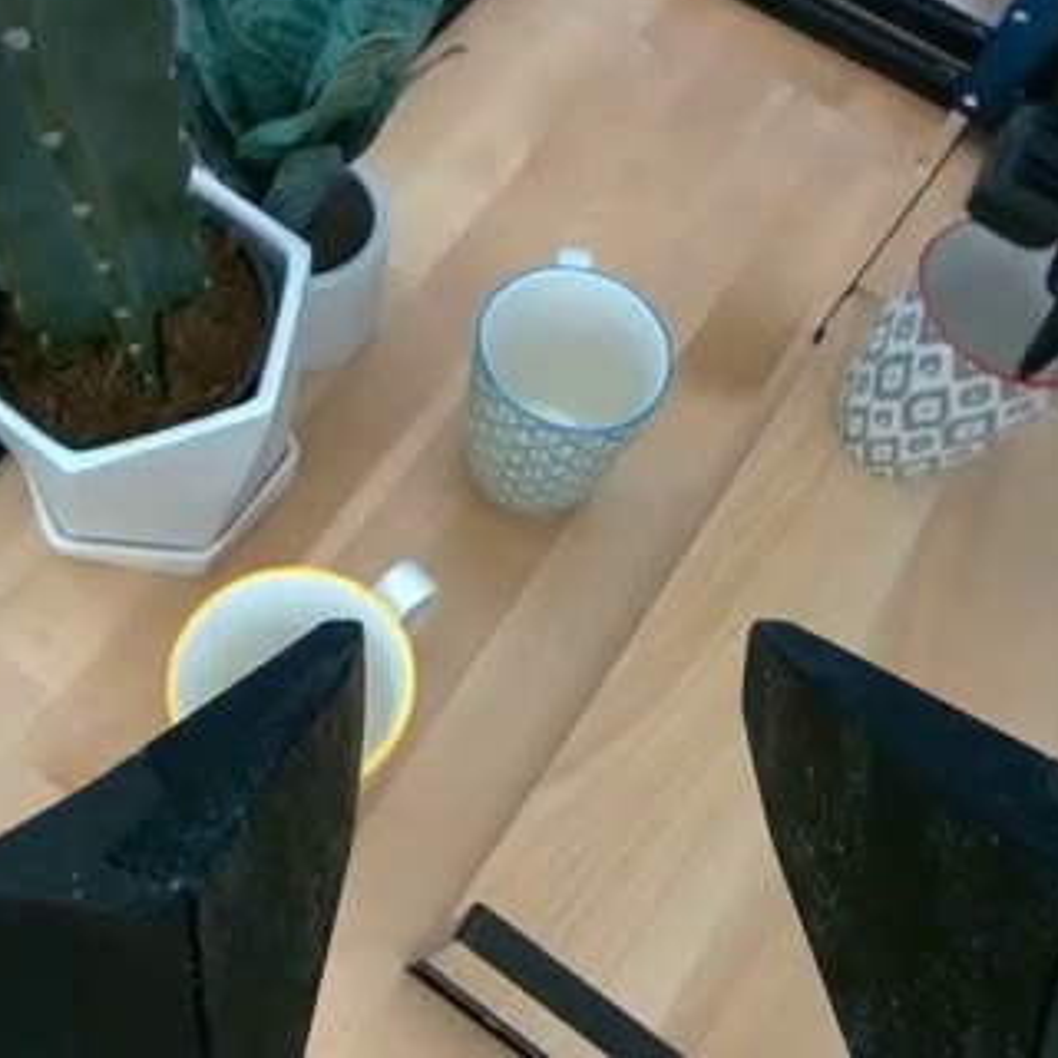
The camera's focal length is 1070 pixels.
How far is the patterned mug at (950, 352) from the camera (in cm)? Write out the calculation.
Real size ≈ 7.4 cm
Edge pixels: (906, 293), (1009, 430)
Apparent size = √((1009 − 906)² + (430 − 293)²) = 171 px
Distance = focal length × real size ÷ apparent size = 1070 × 7.4 ÷ 171 = 46.3 cm
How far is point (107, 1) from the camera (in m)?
0.250
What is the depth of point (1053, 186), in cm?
37.8
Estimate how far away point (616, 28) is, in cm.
72.1
